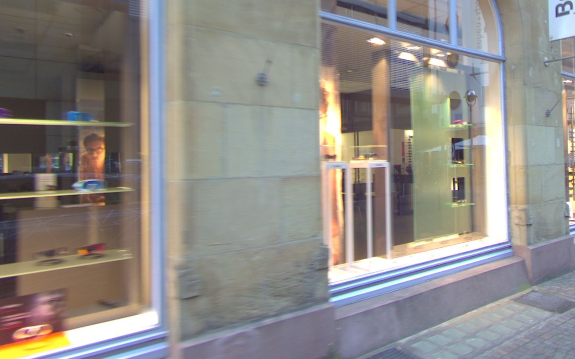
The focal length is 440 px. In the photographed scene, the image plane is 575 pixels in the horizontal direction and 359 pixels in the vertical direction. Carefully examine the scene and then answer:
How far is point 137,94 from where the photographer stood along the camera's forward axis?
291cm

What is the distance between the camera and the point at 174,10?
103 inches

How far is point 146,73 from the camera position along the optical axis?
2791 mm

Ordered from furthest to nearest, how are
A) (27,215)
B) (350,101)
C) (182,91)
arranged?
(350,101) → (27,215) → (182,91)

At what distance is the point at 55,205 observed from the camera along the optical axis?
3595 millimetres

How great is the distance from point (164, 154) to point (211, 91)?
47 centimetres

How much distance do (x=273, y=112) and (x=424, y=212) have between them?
9737 mm

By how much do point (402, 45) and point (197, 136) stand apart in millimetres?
2480

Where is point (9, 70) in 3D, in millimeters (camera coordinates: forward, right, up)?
(9901, -5886, 2254)

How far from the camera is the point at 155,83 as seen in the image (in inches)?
107

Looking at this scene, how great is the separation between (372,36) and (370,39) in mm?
45

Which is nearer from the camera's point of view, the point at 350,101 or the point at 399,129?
the point at 399,129

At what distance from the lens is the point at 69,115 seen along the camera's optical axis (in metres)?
2.82

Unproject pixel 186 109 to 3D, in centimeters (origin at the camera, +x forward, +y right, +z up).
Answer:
(263, -58, 39)

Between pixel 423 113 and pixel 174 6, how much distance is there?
429 inches

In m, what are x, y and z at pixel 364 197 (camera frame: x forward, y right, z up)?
(10.50, 1.84, -0.40)

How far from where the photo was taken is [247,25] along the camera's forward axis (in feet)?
9.18

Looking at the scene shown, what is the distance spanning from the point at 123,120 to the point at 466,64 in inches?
150

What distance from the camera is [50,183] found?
3735 mm

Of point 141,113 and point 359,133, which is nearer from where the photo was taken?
point 141,113

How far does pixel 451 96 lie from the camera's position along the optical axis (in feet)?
16.9

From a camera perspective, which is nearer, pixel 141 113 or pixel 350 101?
pixel 141 113

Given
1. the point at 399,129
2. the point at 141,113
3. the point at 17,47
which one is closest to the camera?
the point at 141,113
